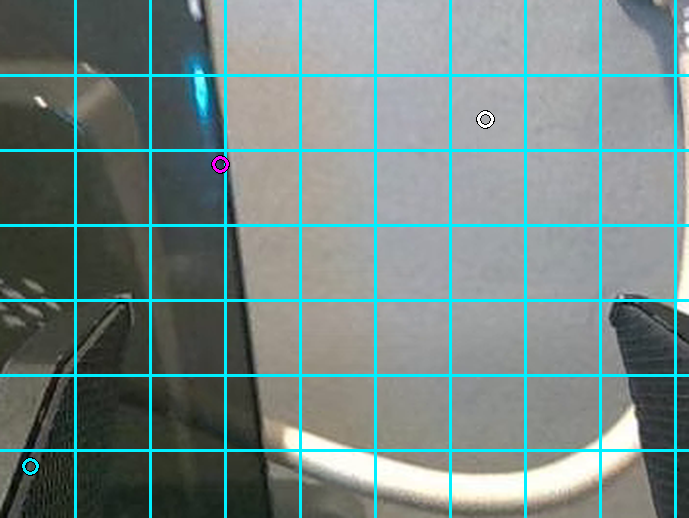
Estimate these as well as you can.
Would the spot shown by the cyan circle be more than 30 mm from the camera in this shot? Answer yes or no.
yes

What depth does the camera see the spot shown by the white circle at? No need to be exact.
The depth is 505 mm.

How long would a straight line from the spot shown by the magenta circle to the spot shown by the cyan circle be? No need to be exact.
About 252 mm.

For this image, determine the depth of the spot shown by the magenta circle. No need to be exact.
It's 321 mm away.

